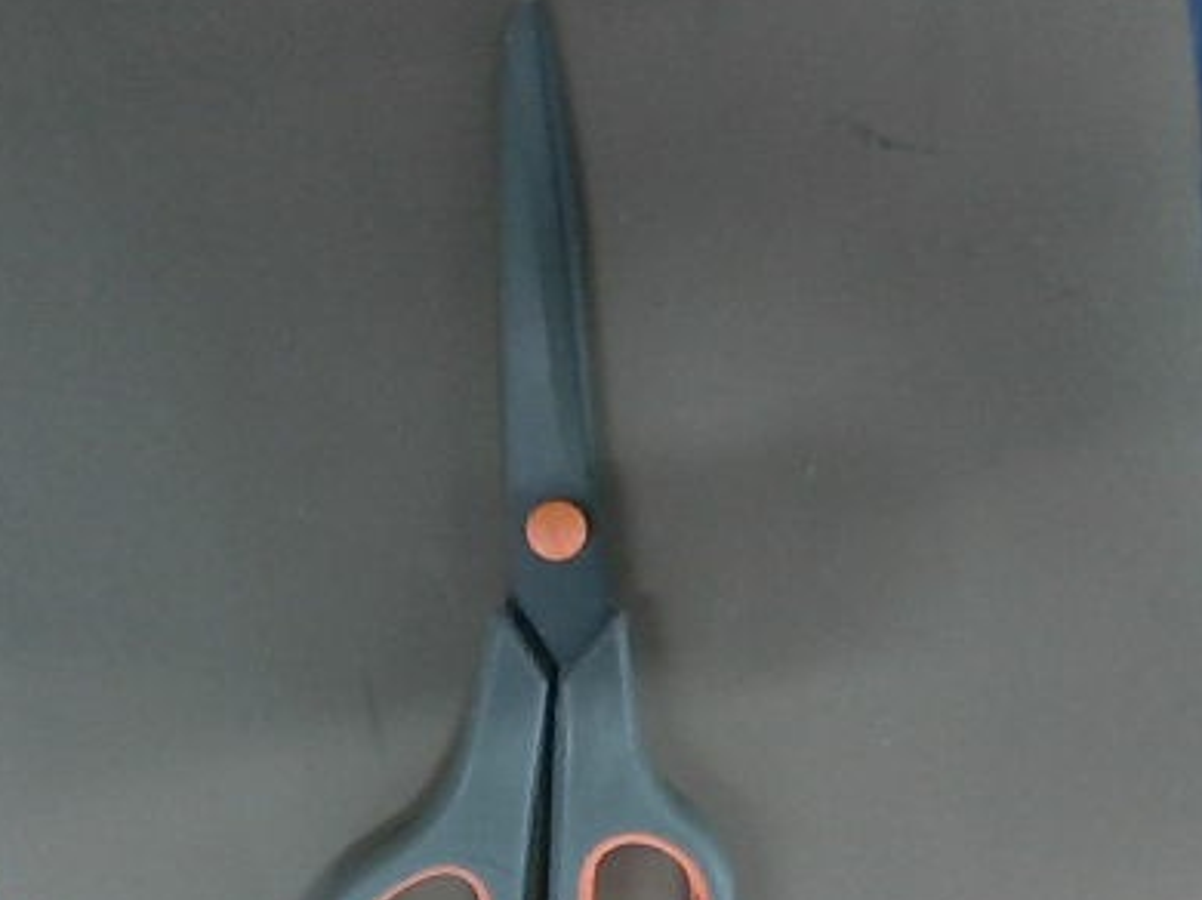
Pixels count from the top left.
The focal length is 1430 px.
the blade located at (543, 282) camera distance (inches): 9.1
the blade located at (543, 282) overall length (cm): 10.6
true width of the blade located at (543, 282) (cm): 1.3
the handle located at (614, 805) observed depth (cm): 25.2
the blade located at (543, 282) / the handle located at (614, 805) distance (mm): 91
